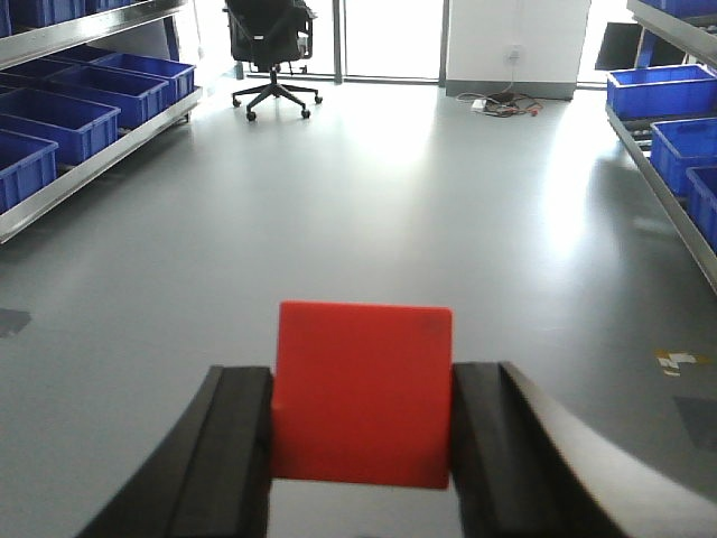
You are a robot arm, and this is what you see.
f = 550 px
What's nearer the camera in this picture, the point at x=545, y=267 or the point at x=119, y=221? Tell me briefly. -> The point at x=545, y=267.
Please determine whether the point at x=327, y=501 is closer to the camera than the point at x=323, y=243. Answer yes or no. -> yes
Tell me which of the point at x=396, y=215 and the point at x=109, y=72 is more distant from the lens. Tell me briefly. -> It would be the point at x=109, y=72.
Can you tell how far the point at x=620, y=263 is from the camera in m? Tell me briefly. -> 2.05 meters, roughly.
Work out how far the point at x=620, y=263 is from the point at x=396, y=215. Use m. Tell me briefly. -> Estimated: 0.90 meters.
